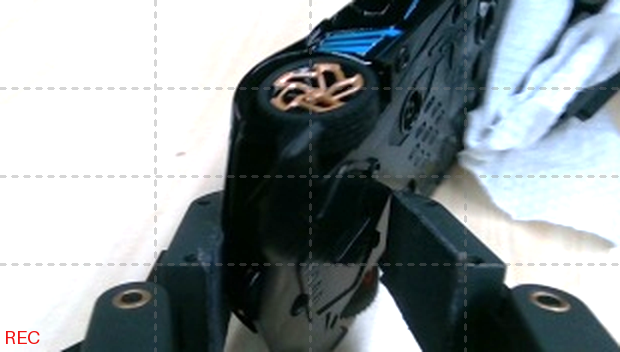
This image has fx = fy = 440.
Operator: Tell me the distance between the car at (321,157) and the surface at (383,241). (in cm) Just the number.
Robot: 3.5
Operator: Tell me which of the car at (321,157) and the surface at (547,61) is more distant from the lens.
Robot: surface at (547,61)
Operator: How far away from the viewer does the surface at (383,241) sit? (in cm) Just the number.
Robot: 9.6
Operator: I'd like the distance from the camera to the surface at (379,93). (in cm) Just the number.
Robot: 7.6
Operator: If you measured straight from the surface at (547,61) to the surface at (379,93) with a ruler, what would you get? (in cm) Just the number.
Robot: 9.3
